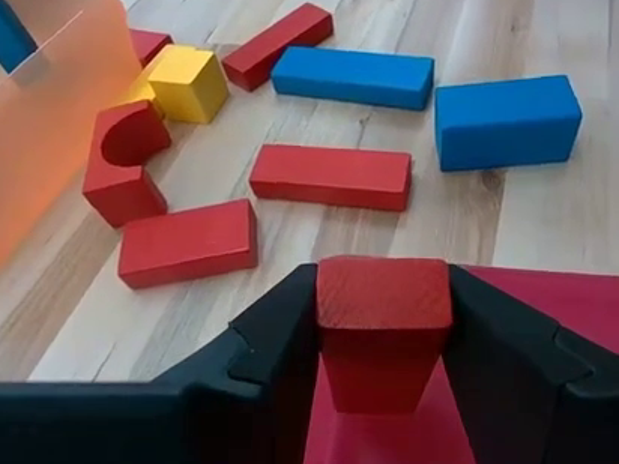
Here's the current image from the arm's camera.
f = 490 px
Question: If you cut out the yellow block @ [185, 77] and the blue block @ [326, 74] and pasted them in a row reversing their left-to-right order, which would be leftmost, the blue block @ [326, 74] or the yellow block @ [185, 77]?
Answer: the blue block

Question: If a sheet were pulled sideways across the picture so it covered the red rectangular block @ [190, 245] before the blue block @ [326, 74], which side would it come from, right or left?
Answer: left

Question: If pixels are streamed from the bottom row upward, does the red rectangular block @ [190, 245] arrive before the yellow block @ [185, 77]?
Answer: yes

Question: Does the right half of the photo contain more or less of the yellow block @ [185, 77] than the left half?
Answer: less

